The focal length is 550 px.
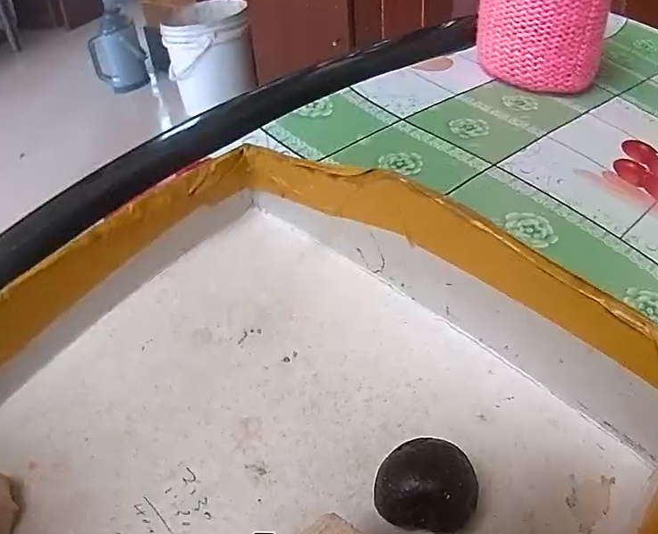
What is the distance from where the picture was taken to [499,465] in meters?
0.140

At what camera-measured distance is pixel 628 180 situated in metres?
0.240

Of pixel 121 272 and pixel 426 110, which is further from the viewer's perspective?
pixel 426 110

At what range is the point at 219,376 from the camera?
0.169 m

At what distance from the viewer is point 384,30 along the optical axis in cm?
131.1

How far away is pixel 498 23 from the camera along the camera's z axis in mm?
290

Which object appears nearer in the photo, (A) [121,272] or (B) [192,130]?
(A) [121,272]

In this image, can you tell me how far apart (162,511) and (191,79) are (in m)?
1.782

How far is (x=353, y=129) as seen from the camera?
272 mm

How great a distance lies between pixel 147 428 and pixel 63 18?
3.812 metres

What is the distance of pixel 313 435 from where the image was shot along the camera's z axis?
152mm

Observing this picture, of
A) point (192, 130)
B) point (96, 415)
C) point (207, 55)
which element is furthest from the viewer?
point (207, 55)

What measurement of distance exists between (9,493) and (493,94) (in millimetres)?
304

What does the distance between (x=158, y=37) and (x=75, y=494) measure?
232.2cm

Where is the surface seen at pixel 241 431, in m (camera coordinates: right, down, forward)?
(-0.026, 0.048, 0.154)

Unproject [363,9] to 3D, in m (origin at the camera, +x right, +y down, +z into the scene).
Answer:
(0.078, -0.656, 1.273)

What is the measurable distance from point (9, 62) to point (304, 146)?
11.370ft

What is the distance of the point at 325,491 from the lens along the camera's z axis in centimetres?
13.9

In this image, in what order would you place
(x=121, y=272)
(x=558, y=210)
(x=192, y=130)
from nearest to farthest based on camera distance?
(x=121, y=272)
(x=558, y=210)
(x=192, y=130)

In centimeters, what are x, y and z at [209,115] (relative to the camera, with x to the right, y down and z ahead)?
(-6.1, -8.2, 27.7)

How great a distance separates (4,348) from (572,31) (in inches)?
12.12

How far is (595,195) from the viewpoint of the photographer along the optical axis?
0.231 meters
